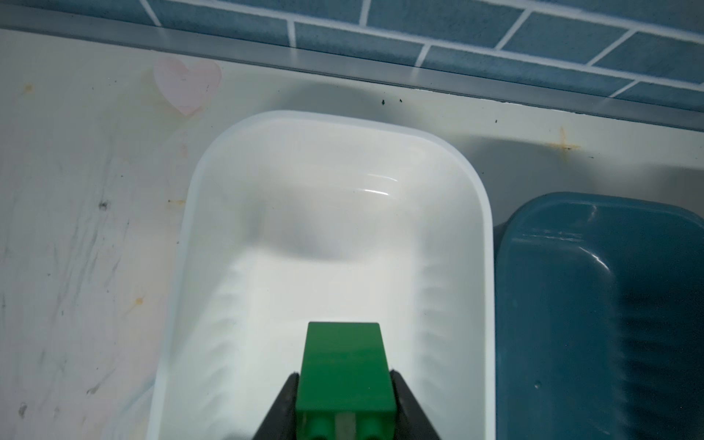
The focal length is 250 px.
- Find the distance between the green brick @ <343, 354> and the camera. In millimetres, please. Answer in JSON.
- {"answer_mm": 92}
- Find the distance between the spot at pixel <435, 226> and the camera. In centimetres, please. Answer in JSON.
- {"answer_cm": 17.5}
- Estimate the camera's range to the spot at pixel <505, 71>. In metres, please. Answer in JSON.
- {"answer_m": 0.246}
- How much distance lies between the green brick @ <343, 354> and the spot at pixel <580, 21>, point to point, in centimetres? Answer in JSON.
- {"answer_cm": 29.4}
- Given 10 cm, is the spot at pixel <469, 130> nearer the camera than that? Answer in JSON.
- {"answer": false}
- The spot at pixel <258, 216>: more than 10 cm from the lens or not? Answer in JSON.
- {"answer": true}
